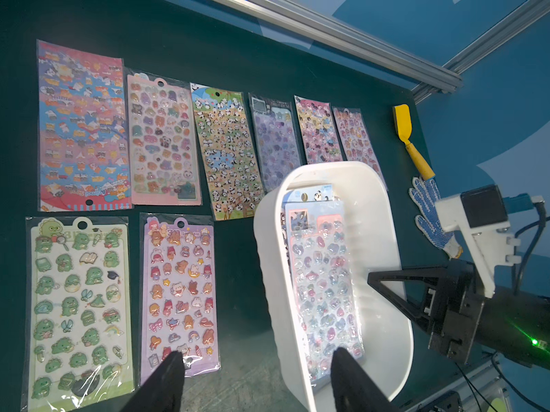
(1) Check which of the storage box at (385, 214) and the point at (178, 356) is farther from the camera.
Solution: The storage box at (385, 214)
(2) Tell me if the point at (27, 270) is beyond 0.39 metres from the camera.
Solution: No
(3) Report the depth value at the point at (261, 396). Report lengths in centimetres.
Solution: About 31.4 centimetres
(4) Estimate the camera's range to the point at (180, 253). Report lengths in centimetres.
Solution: About 31.0 centimetres
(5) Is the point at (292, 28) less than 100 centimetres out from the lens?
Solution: Yes
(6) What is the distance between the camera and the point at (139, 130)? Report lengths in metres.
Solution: About 0.323 metres
